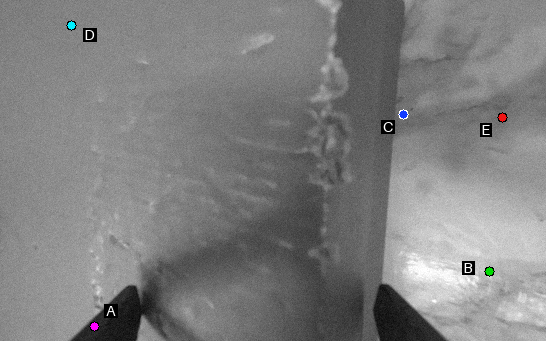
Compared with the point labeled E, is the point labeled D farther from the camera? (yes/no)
No.

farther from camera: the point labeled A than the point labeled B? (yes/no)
No.

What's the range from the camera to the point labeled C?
15.1 cm.

